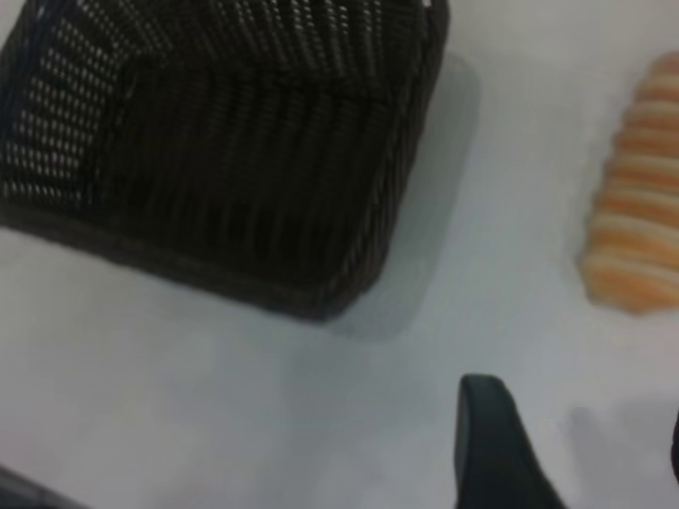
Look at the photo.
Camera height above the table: 40 centimetres
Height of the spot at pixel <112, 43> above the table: 6 centimetres
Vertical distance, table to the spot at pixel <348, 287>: 9 centimetres
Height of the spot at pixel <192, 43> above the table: 5 centimetres
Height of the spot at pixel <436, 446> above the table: 0 centimetres
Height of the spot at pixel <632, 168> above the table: 5 centimetres
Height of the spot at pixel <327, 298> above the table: 10 centimetres
